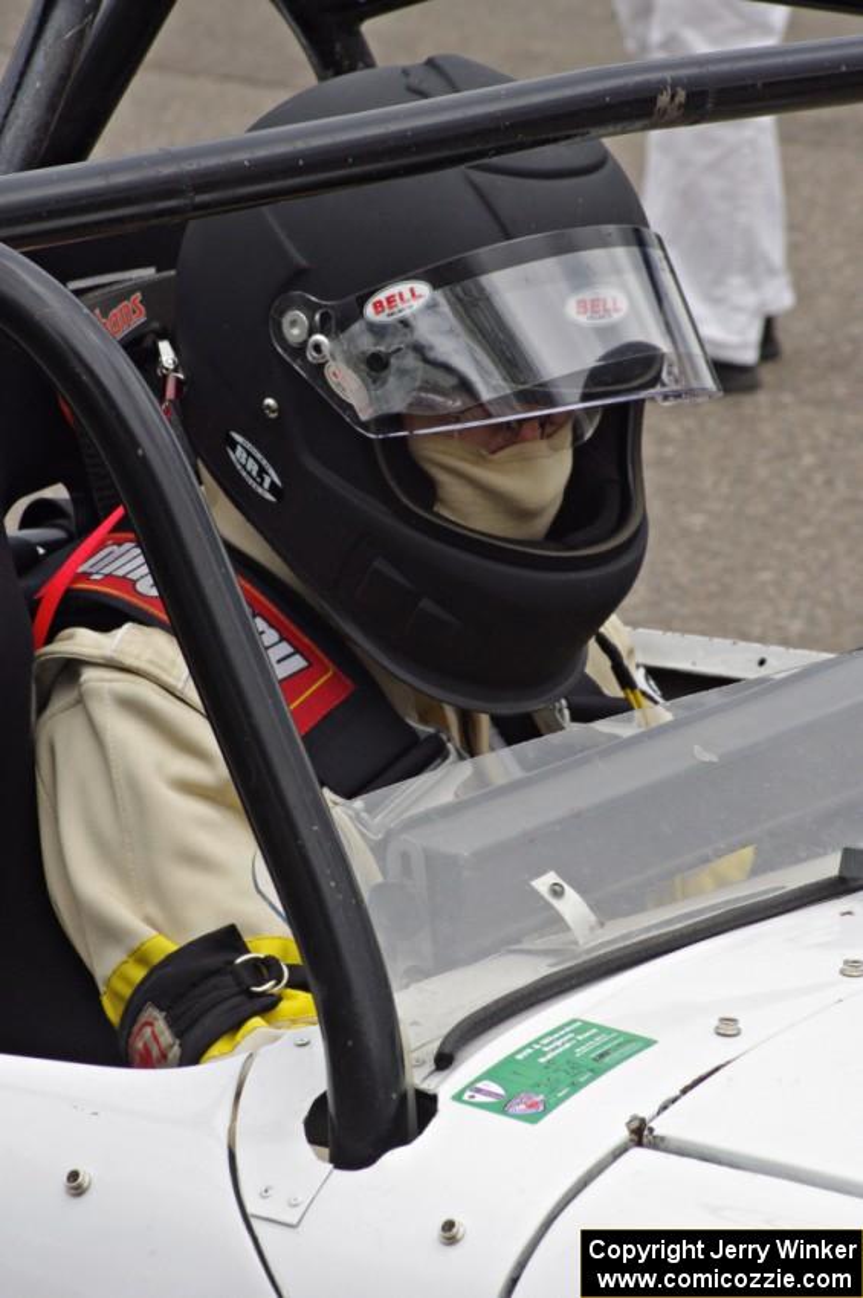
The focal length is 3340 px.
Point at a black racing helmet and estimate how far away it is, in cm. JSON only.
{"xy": [439, 362], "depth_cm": 153.9}
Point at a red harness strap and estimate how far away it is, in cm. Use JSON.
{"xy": [138, 591], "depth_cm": 153.1}
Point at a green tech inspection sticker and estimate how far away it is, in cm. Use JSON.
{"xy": [550, 1069], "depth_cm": 123.5}
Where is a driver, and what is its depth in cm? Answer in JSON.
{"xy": [358, 538], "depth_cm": 156.1}
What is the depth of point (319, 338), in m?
1.569
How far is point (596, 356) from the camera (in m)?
1.559
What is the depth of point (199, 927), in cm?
143.9
